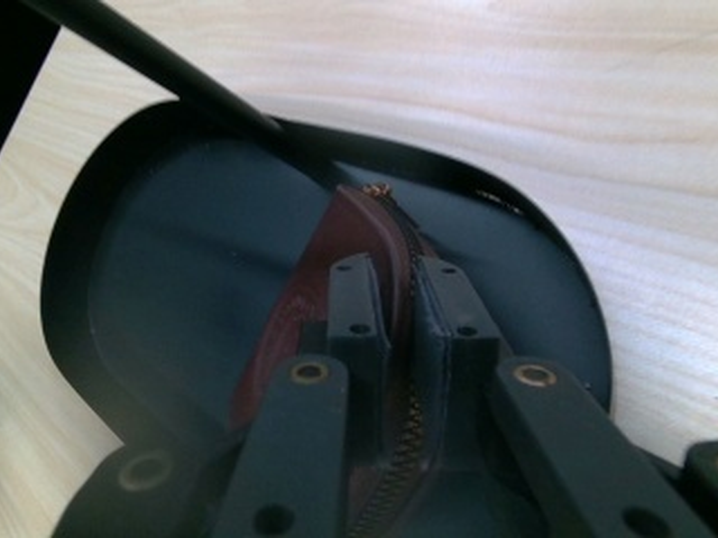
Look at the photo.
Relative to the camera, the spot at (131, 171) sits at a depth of 29.6 cm.
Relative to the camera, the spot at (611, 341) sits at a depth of 15.1 cm.
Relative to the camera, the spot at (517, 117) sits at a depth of 18.6 cm.
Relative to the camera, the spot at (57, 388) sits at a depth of 28.0 cm.
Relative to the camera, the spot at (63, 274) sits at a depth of 28.0 cm.
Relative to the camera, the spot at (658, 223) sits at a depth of 15.3 cm.
